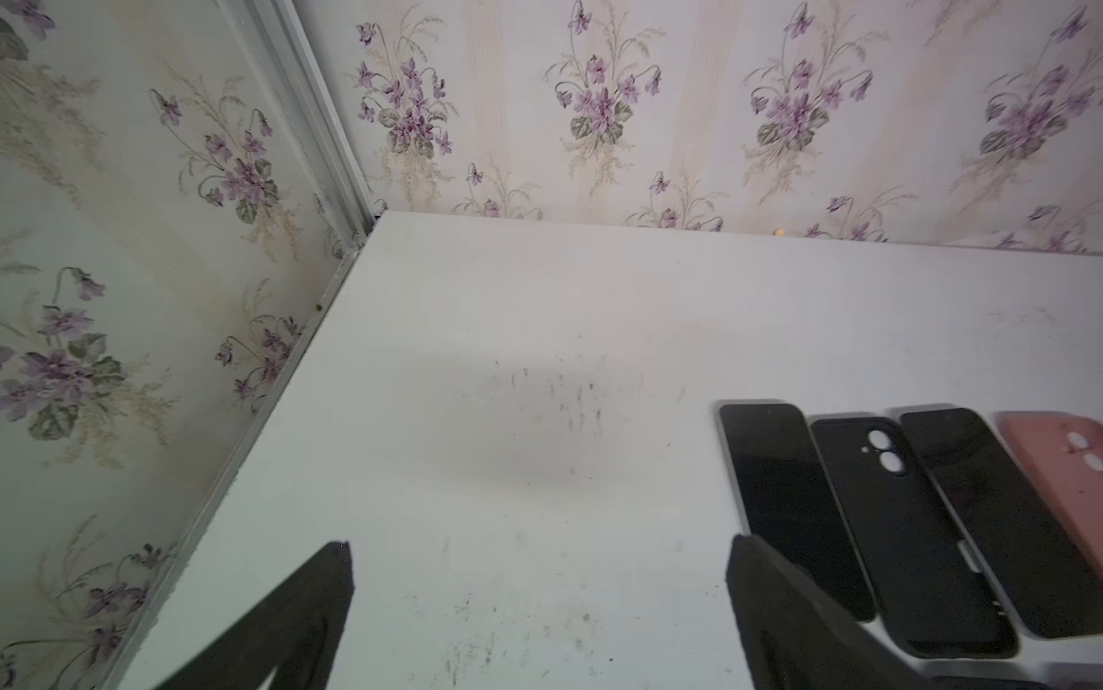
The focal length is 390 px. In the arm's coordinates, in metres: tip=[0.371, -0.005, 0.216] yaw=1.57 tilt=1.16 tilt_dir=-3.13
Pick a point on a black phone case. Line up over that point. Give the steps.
Black phone case: pixel (940, 609)
Where the gripper would land: (558, 636)
Error right in the image ≈ 0.250 m
Error up in the image ≈ 0.010 m
Image right, in the arm's axes = (cos(yaw), sin(yaw)) = (cos(1.57), sin(1.57)) = (0.001, 1.000)
Image up, in the arm's axes = (-sin(yaw), cos(yaw)) = (-1.000, 0.001)
Move = error right × image right + error up × image up = 0.250 × (0.001, 1.000) + 0.010 × (-1.000, 0.001) = (-0.010, 0.250) m
New position = tip + move = (0.371, -0.005) + (-0.010, 0.250) = (0.361, 0.245) m
Distance to move = √((-0.010)² + 0.250²) = 0.250 m
Lined up to begin with (within 0.02 m)? 0.250 ≥ 0.02, so no
